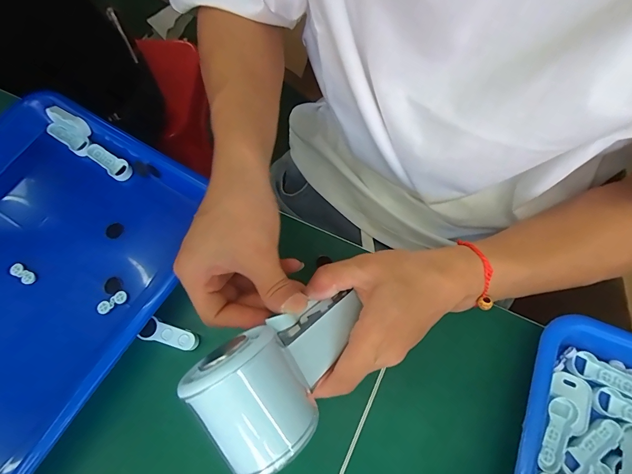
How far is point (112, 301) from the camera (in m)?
0.285
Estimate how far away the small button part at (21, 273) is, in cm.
29.7
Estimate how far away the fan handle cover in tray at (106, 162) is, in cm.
33.1
